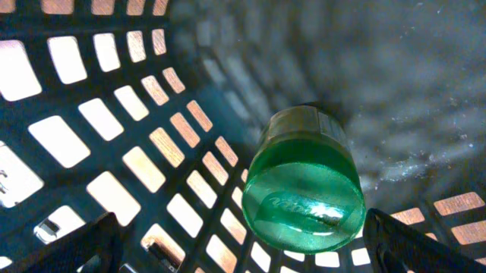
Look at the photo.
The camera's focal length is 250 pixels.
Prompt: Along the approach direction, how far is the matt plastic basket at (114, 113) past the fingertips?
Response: Roughly 4.8 cm.

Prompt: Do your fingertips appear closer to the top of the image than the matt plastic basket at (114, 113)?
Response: No.

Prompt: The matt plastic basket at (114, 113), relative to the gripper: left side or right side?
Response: Left.

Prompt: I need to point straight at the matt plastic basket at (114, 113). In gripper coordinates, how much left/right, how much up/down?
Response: Left 6.6 cm and up 2.8 cm.

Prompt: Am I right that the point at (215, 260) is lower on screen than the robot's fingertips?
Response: Yes.

